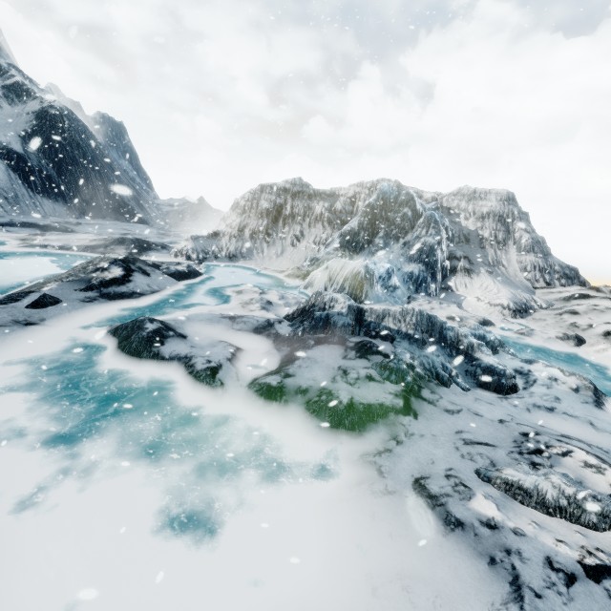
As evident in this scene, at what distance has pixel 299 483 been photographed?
363 centimetres

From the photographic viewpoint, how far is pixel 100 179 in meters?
30.6

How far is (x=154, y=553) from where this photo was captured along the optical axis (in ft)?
9.14

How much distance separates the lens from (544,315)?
11.5m

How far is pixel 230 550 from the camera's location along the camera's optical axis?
2859 millimetres

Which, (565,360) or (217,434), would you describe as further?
(565,360)

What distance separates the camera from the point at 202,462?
383cm

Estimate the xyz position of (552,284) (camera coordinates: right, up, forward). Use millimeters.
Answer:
(12149, 1057, 15039)

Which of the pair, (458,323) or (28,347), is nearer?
(28,347)

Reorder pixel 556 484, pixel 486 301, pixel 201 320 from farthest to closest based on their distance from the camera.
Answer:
pixel 486 301 > pixel 201 320 > pixel 556 484

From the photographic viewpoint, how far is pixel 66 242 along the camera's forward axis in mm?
15500

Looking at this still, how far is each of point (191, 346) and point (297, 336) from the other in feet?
7.09

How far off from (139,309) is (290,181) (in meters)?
14.5

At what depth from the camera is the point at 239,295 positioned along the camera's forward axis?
10.3 meters

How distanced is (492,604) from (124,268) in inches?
431

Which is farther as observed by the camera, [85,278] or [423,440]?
[85,278]

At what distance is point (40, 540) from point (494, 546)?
13.4ft

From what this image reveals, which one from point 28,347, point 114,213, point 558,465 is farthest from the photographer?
point 114,213

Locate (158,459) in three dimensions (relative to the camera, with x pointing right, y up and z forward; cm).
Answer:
(-183, -192, 380)

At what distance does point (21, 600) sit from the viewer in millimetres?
2354

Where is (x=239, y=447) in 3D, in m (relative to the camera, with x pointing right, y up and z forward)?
(-0.90, -1.91, 4.12)

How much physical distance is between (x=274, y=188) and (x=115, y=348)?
1619 centimetres

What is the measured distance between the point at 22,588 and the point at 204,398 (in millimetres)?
2598
